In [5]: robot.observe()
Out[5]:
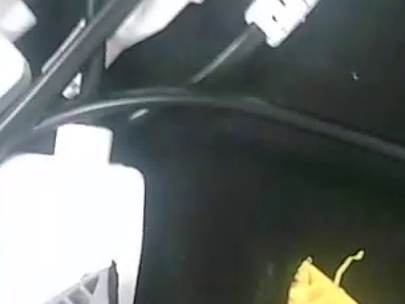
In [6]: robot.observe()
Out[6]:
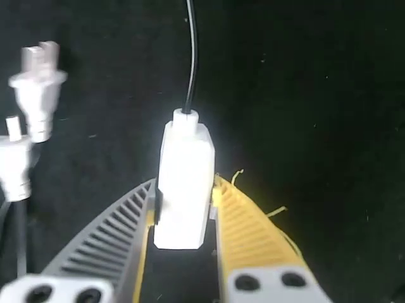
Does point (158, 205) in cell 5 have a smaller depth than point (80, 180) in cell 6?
Yes.
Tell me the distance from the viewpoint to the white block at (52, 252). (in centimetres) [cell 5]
12.3 cm.
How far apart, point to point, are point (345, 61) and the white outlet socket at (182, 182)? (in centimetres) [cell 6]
11.2 cm.
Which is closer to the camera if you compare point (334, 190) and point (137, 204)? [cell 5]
Point (137, 204).
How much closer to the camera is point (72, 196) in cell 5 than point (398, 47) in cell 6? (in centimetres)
3.1 cm.
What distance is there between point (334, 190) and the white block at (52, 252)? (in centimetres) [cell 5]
7.1 cm.
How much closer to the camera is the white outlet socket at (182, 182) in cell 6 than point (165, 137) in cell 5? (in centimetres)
2.6 cm.
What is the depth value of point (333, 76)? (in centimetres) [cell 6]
15.8 cm.
